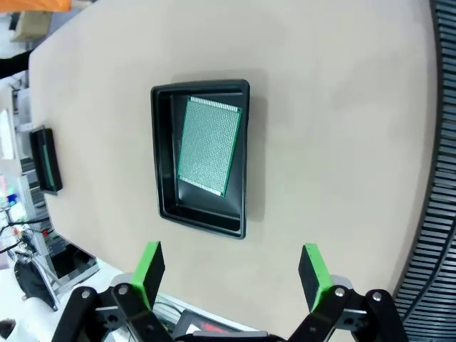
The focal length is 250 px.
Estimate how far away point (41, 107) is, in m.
0.556
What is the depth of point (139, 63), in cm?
34.9
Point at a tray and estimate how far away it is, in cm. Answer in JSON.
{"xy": [186, 204], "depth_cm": 37.5}
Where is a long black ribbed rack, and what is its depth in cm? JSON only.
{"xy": [425, 297], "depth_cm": 21.6}
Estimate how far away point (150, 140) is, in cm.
37.7
